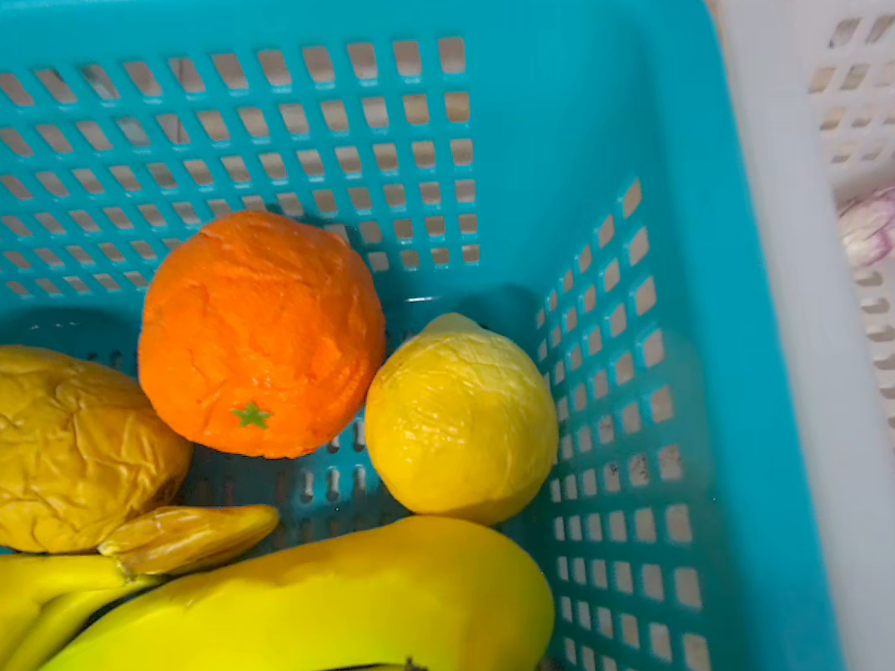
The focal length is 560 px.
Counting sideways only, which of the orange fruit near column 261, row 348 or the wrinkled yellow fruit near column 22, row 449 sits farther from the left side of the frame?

the orange fruit

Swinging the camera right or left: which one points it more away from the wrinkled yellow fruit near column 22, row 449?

right

